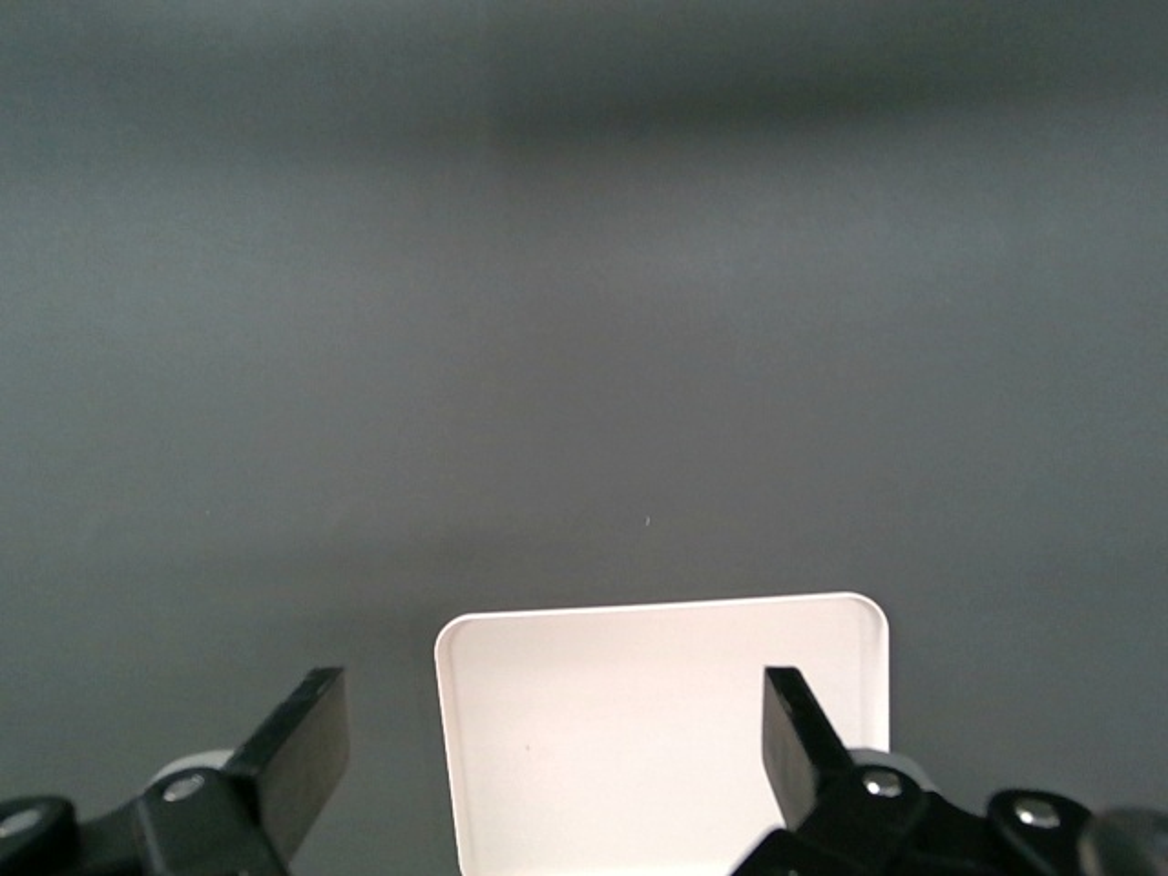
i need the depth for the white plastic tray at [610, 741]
I'd estimate 605 mm.
